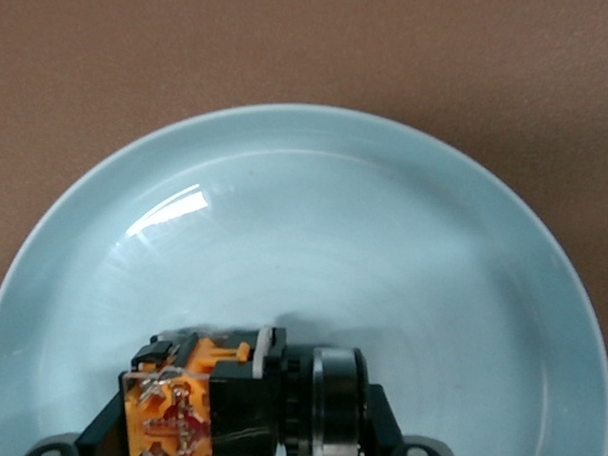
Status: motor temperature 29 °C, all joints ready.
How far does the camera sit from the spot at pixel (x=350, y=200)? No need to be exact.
14 cm
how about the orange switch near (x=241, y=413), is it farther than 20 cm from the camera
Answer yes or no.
No
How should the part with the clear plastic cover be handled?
Grip it gently by its solid body so the clear cover and small parts aren't crushed.
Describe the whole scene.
A glossy pale blue plate sits on a plain brown surface, with light reflecting off its upper left side. At the bottom of the view is a black and orange component with a clear cover and a silver ring, between dark parts that look like gripper fingers.
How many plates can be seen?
There is one plate.
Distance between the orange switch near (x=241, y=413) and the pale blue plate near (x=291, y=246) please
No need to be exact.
5 cm
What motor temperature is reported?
29 °C
